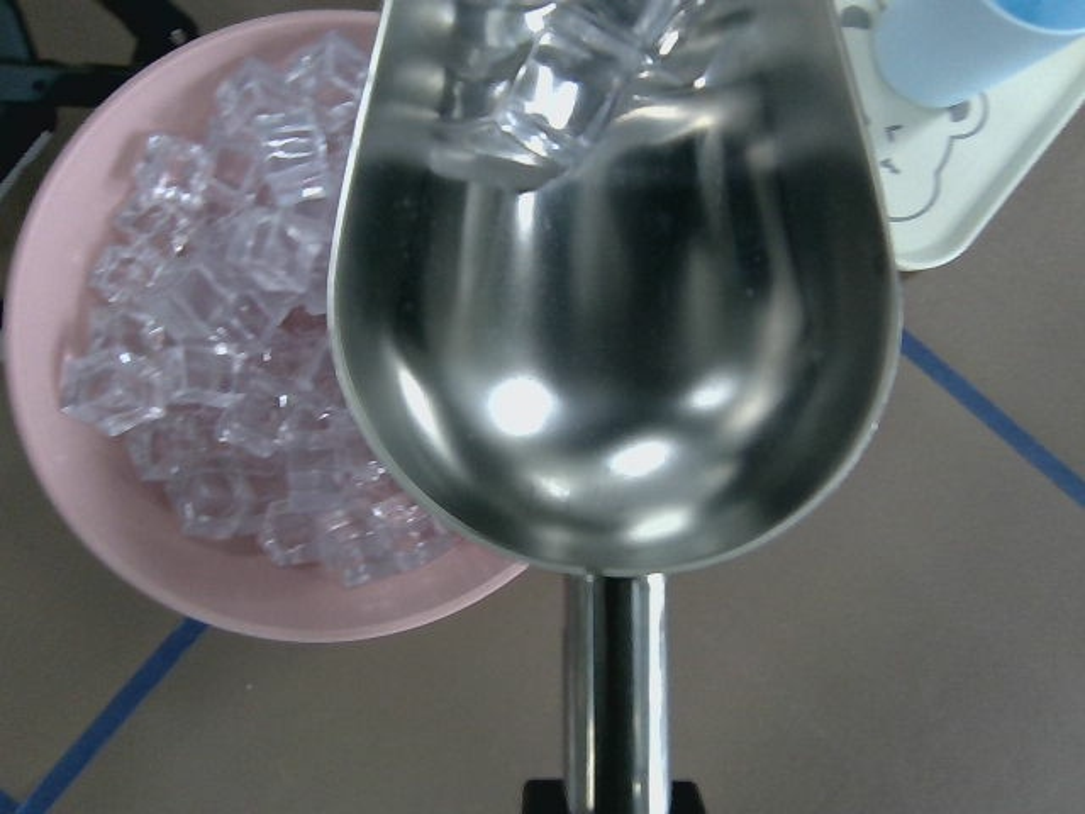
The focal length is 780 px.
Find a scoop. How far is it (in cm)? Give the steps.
Pixel: (619, 368)
Opposite edges: (351, 407), (880, 407)
Size in the image = 880 - 351 = 529 px
Physical size ~ 8.8 cm
Distance = focal length * physical size / size in the image = 780 * 8.8 / 529 = 13.0 cm
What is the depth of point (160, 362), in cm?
26.5
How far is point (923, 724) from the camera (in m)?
0.34
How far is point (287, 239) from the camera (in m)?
0.27
